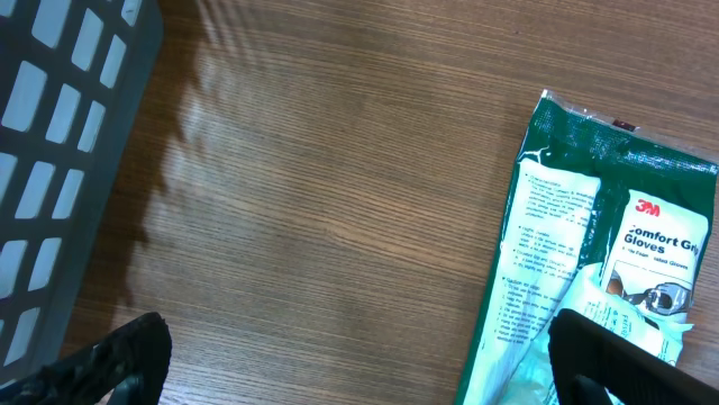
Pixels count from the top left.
Q1. If the gripper moved left, as seen from its wrist camera, would that carry it toward the green glove package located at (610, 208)?
1. no
2. yes
A1. 1.

Q2. If the green glove package slid sideways at a constant speed, which way, right or left, would get it out of the photo sooner?
1. right
2. left
A2. 1.

Q3. Going by the picture, should the grey plastic basket located at (79, 44) be shifted left or right to make it less off-centre?
1. right
2. left
A3. 1.

